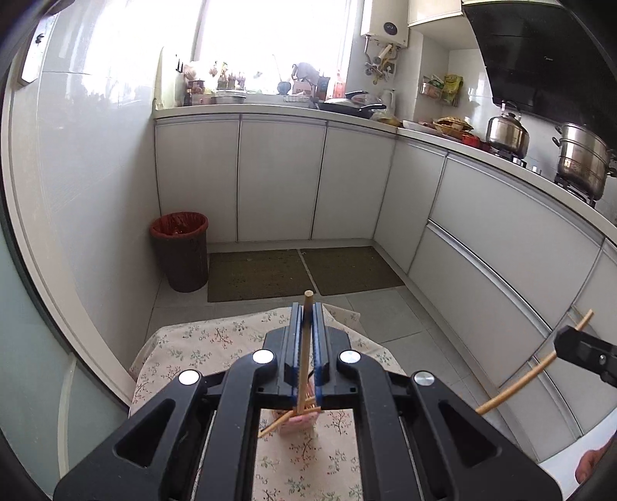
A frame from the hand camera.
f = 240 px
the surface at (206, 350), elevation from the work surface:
0.0 inches
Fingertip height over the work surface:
14.7 inches
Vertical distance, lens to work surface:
18.7 inches
